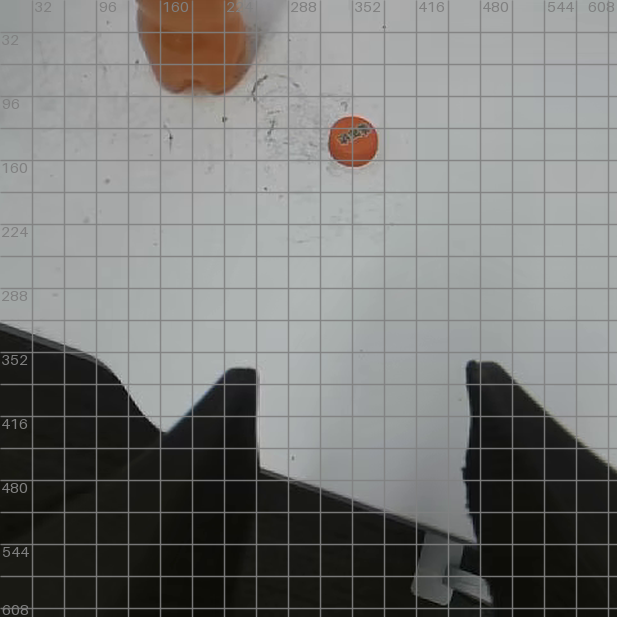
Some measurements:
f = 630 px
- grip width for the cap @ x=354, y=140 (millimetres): 29
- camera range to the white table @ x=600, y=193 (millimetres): 384
